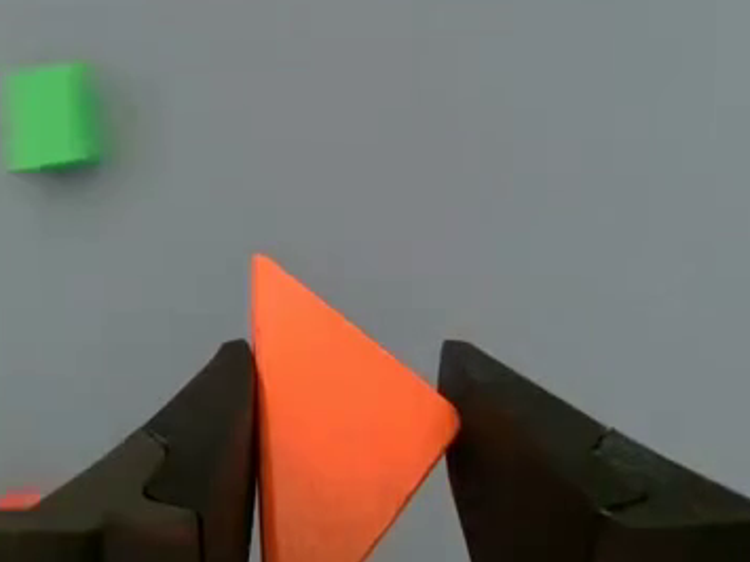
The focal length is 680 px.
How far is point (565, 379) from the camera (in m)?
0.24
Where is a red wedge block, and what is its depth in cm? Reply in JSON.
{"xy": [358, 425], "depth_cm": 9.0}
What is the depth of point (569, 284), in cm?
24.5
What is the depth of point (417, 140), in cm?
25.8
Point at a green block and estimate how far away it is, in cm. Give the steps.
Position in the image: (53, 140)
Endpoints: (44, 66), (54, 167)
Size in pixels = sqrt((54 - 44)^2 + (167 - 66)^2) = 101 px
True size: about 3.9 cm
Depth = focal length * true size / size in pixels = 680 * 3.9 / 101 = 26.3 cm
